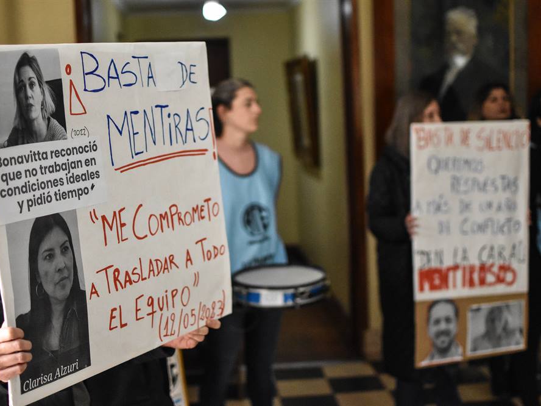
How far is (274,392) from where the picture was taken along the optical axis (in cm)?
250

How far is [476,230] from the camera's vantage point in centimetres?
247

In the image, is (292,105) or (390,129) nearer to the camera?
(390,129)

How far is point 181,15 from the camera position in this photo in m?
6.49

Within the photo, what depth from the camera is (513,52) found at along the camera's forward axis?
331 cm

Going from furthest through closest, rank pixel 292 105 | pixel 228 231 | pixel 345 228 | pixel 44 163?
pixel 292 105 → pixel 345 228 → pixel 228 231 → pixel 44 163

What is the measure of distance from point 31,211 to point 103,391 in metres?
0.45

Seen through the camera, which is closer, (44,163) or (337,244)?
(44,163)

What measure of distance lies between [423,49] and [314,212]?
8.12 feet

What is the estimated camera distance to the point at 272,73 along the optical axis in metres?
6.54

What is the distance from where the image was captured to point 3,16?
295 centimetres

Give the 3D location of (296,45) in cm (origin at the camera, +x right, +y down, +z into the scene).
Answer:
(24, -145, 602)

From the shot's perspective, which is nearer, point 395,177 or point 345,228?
point 395,177

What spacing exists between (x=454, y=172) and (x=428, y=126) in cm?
21

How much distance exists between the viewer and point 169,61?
1363mm

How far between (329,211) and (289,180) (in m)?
1.90

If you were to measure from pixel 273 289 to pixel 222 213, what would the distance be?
70 cm

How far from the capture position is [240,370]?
125 inches

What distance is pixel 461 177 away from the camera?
7.98ft

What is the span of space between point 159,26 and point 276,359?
3.97m

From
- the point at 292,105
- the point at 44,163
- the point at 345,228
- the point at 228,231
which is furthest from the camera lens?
the point at 292,105

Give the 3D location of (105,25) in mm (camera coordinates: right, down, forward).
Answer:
(-1027, -1099, 4051)

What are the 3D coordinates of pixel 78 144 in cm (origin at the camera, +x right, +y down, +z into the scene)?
(-34, -10, 116)
